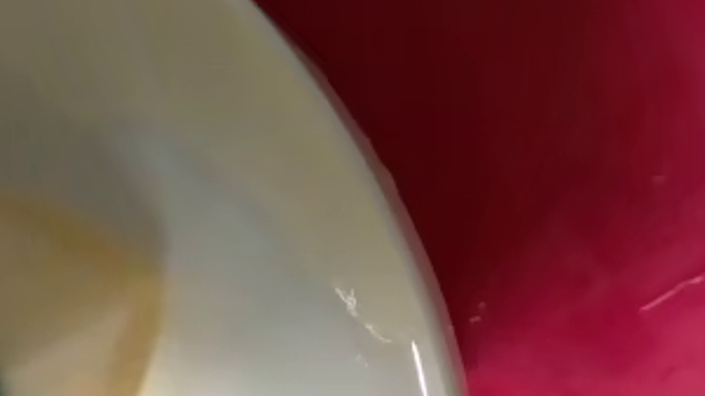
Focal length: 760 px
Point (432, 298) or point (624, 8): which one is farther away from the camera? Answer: point (432, 298)
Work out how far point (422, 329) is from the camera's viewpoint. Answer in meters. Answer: 0.109 meters
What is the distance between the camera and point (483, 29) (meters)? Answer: 0.097 meters
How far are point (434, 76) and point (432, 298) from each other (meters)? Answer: 0.032 meters
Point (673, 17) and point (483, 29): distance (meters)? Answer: 0.024 meters
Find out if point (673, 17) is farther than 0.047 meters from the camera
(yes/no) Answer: yes
